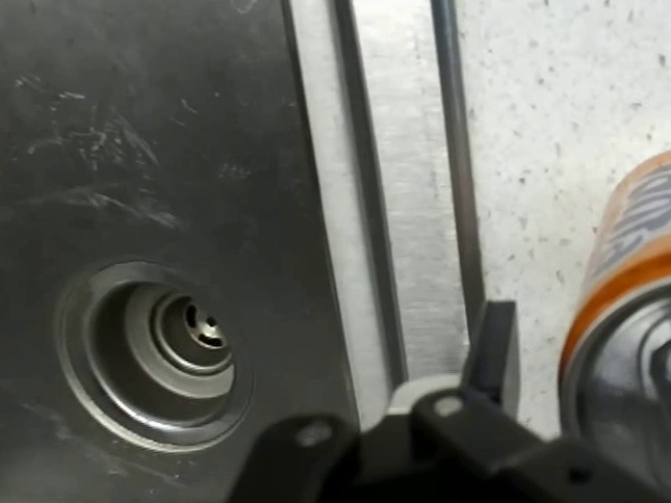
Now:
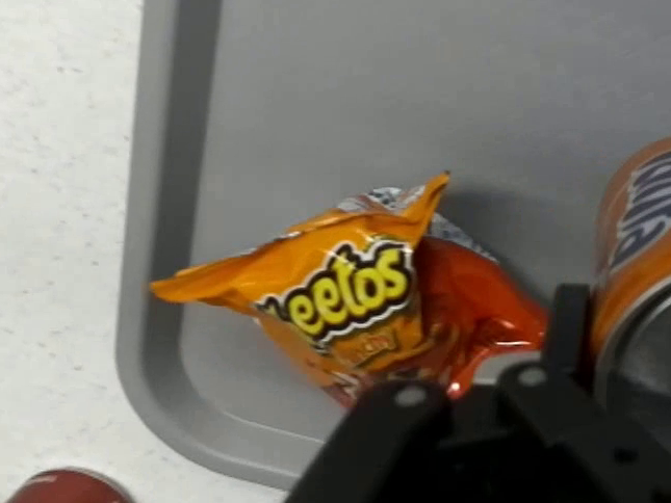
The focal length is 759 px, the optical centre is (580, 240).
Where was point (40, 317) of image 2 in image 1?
out of view
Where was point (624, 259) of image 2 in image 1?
moved
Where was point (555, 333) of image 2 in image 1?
on the gripper
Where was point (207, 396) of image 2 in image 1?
out of view
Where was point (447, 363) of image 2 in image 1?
out of view
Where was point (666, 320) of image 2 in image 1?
moved
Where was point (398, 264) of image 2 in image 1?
out of view
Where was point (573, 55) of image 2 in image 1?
out of view
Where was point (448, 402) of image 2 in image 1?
on the gripper
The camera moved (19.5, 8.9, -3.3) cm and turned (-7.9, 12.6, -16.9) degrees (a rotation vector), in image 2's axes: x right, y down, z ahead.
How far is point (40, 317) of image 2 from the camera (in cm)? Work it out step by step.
Match in image 1: out of view, so can't triangulate
Depth ≈ 33.2 cm
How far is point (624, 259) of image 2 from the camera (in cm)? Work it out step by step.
Match in image 1: it moved, so can't triangulate
Depth ≈ 15.3 cm
